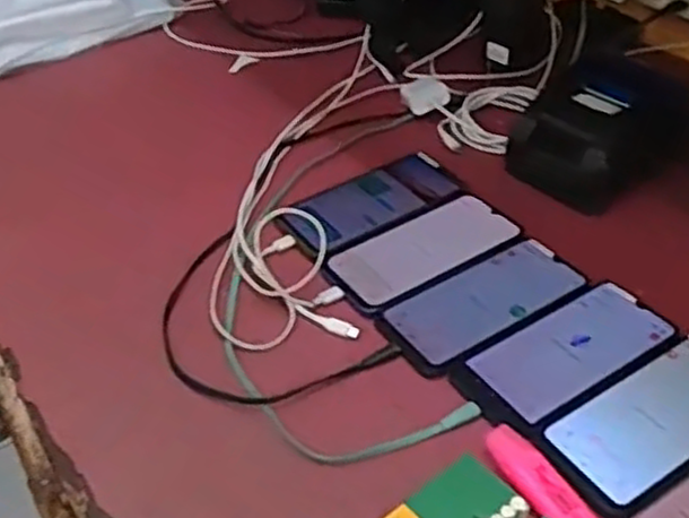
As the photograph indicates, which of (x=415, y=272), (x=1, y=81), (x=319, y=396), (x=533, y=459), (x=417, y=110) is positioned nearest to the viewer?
(x=533, y=459)

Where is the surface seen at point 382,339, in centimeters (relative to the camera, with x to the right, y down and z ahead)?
(2.9, 6.1, 62.1)

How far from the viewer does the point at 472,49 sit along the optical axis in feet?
3.143

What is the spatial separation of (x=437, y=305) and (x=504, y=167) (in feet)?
0.691

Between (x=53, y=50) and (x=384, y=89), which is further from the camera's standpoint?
(x=53, y=50)

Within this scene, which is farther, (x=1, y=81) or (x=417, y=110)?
(x=1, y=81)

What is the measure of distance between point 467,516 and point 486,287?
0.716 ft

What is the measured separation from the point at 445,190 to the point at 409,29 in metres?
0.321

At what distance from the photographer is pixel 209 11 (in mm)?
1103

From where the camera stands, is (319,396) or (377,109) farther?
(377,109)

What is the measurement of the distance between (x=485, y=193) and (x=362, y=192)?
11.6 centimetres

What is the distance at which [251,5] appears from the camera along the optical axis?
1.125 metres

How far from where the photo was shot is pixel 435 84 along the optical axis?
876 millimetres

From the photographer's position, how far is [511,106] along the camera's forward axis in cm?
86.3

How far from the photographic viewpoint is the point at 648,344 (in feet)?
1.958

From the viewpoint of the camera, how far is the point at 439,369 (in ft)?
1.947

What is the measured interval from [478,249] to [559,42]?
0.317 meters

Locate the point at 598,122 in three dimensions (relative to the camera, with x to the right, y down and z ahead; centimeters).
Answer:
(23.2, -12.5, 73.2)

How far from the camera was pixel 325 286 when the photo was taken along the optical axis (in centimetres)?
66.0

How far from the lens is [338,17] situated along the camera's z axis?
3.407 feet

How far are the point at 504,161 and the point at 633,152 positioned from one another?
123mm

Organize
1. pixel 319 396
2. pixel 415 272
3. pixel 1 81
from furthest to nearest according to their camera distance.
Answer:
pixel 1 81 → pixel 415 272 → pixel 319 396

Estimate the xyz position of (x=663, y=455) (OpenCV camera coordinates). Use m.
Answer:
(0.203, 0.124, 0.520)
